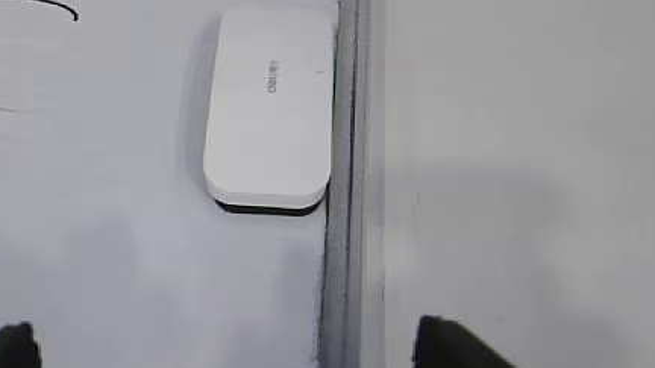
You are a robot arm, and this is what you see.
For a two-finger grasp, how wide is the white eraser? Give it in cm. -> 6.4 cm
Tell me the distance from the camera to the blackboard. Give it in cm. -> 42.9 cm
